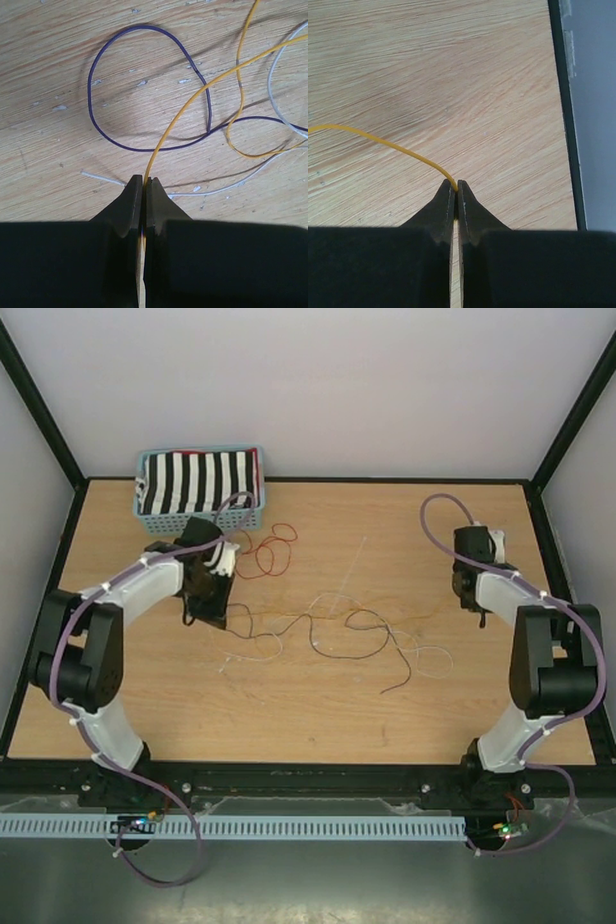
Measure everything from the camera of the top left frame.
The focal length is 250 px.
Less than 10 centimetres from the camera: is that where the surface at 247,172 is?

No

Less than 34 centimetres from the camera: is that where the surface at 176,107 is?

Yes

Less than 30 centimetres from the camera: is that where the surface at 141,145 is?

Yes

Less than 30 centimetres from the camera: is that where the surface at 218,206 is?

Yes

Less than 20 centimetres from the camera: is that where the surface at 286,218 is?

No

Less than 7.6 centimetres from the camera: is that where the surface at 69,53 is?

No

